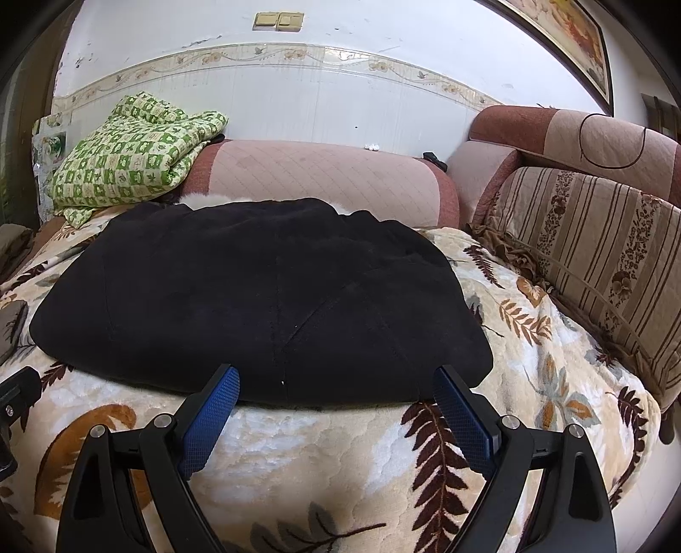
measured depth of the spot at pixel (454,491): 14 centimetres.
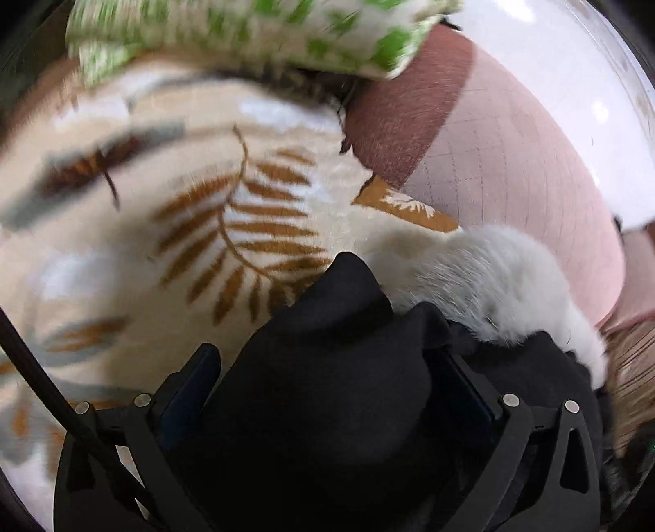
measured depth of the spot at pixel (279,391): 9 centimetres.
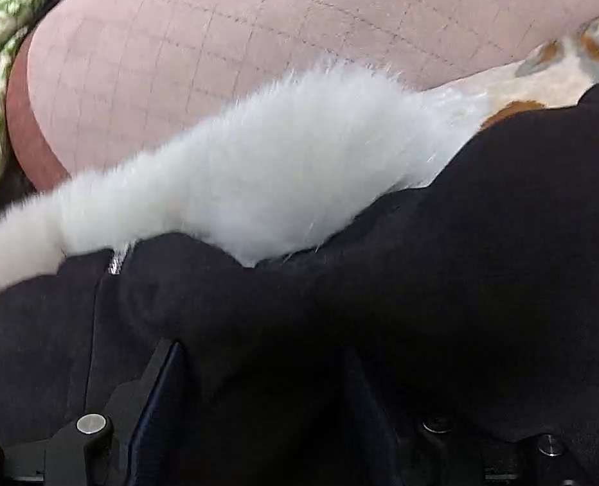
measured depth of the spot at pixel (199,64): 28 centimetres.
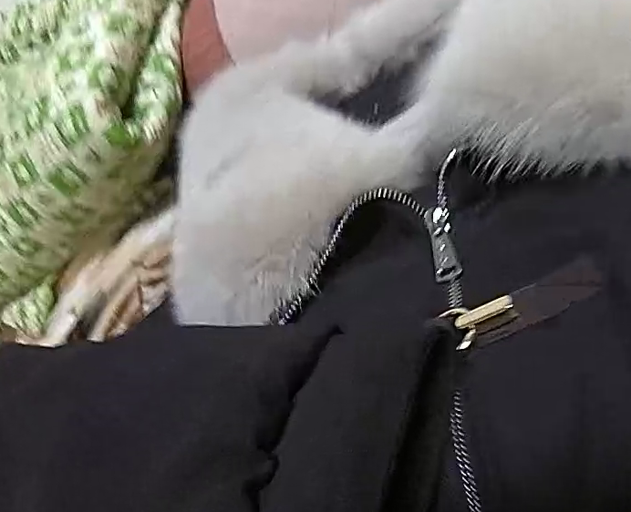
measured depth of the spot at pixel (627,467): 12 centimetres.
